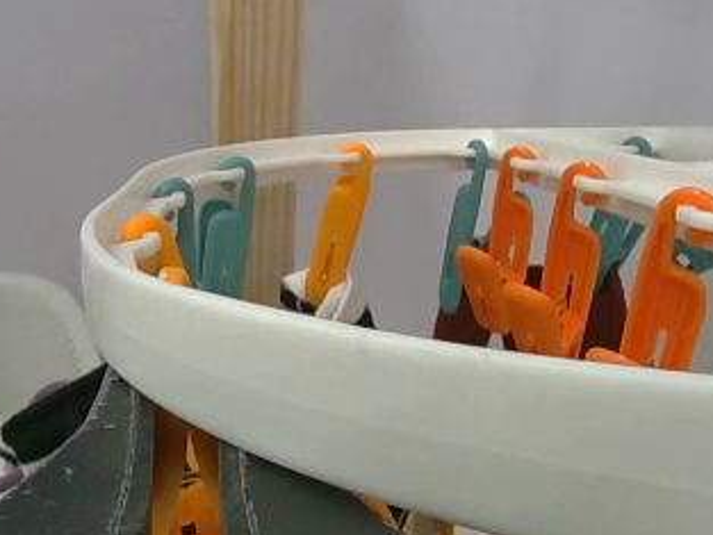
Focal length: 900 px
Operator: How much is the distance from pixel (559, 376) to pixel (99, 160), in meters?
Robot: Approximately 0.760 m.
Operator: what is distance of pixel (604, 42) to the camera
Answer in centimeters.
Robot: Estimated at 53.5 cm.
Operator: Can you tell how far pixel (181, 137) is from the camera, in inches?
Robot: Roughly 33.1 in.
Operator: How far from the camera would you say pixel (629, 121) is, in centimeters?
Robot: Roughly 53.8 cm.
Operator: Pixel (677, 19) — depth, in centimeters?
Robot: About 49.9 cm.
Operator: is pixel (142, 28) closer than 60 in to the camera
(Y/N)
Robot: Y.
